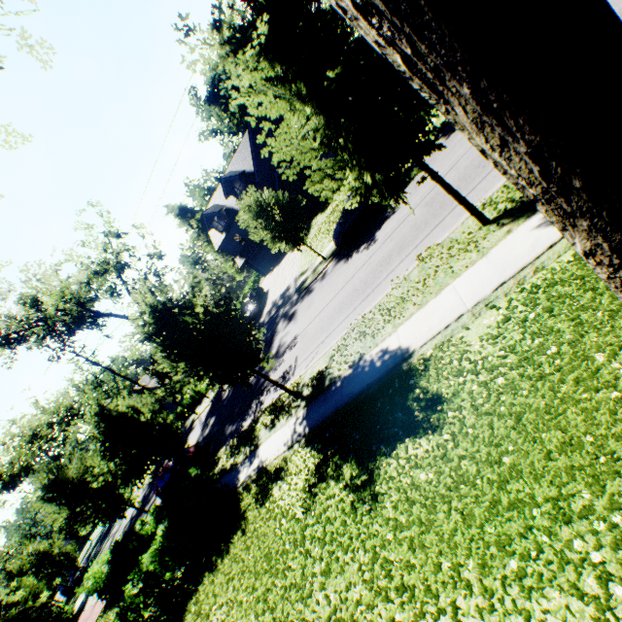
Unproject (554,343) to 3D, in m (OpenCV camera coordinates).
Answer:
(3.31, 0.44, 4.23)

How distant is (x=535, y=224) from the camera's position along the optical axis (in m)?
5.98

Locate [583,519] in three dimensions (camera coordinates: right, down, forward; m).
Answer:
(2.48, 1.90, 2.83)

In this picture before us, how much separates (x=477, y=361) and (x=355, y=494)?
3244 millimetres

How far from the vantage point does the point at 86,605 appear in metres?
23.9

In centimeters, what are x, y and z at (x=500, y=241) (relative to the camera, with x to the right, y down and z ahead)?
(398, -146, 655)

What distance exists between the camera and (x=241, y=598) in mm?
6699

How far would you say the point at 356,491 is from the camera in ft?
18.9

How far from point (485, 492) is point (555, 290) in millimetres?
3113

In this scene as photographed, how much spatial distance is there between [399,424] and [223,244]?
37324 mm

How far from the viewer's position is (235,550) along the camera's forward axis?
8305mm

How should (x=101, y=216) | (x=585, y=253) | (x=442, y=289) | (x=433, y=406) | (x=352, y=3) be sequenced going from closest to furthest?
1. (x=352, y=3)
2. (x=585, y=253)
3. (x=433, y=406)
4. (x=442, y=289)
5. (x=101, y=216)

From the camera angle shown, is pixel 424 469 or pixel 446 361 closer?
pixel 424 469

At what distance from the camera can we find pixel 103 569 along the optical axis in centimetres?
1564

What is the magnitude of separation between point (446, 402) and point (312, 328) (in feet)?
31.5

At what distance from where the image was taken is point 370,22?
1.12 meters

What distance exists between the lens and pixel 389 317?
28.7 feet

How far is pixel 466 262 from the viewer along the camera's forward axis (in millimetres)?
7105

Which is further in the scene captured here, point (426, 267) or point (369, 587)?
point (426, 267)

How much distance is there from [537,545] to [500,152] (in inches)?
143

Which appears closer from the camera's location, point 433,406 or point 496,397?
point 496,397

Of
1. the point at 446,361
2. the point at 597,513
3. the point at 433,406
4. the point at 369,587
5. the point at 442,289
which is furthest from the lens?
the point at 442,289

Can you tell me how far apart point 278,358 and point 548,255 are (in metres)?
13.3
